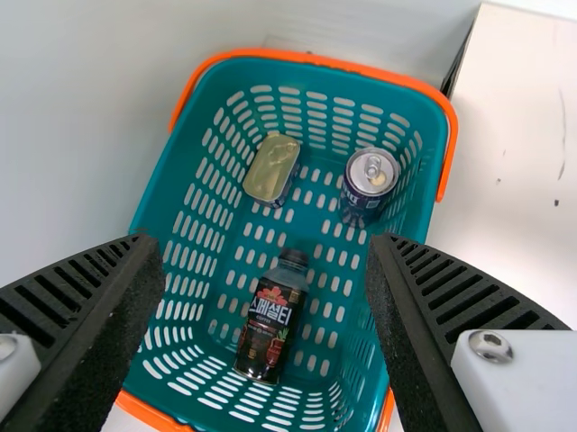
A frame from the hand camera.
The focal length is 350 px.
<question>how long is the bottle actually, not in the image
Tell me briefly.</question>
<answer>around 15.9 cm</answer>
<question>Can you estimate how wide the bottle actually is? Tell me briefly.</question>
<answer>Around 6.3 cm, I'd say.</answer>
